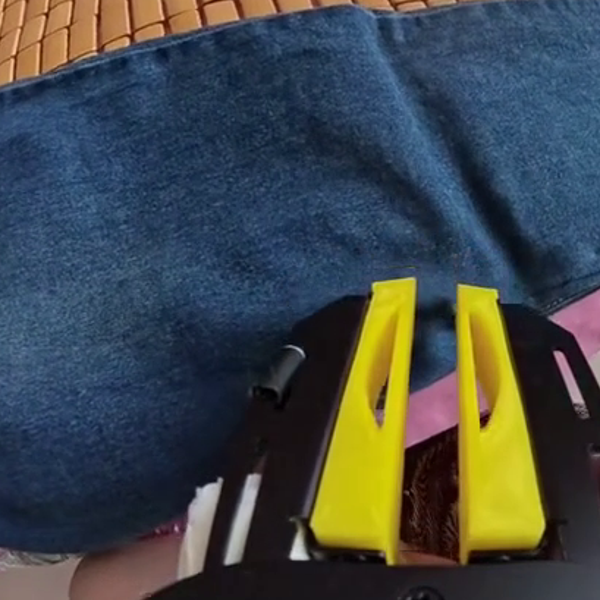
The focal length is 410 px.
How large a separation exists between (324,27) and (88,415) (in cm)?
28.8

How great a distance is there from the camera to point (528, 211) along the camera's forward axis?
0.23 metres

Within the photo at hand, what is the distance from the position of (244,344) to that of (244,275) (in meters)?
0.04

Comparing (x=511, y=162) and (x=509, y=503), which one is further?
(x=511, y=162)

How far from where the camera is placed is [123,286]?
24.7 centimetres

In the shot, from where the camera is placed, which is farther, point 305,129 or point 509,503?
point 305,129

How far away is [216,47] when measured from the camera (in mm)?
260

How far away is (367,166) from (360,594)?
231 mm

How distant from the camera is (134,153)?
25.4 cm

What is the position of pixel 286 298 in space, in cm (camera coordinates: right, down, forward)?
(-0.8, -0.1, 23.8)

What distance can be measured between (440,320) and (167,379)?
0.16 meters

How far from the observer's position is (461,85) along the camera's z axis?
24.6cm

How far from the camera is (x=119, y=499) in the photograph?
0.765 feet

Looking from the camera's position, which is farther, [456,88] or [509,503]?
[456,88]

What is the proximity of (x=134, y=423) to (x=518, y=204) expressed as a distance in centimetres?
27.1

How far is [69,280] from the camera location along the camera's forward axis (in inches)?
9.88

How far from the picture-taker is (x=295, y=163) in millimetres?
247

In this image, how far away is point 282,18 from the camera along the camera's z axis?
10.05 inches

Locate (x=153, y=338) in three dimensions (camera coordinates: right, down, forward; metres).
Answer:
(-0.087, 0.022, 0.241)

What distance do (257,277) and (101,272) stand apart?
100 mm

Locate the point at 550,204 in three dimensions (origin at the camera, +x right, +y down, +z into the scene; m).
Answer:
(0.160, -0.063, 0.229)
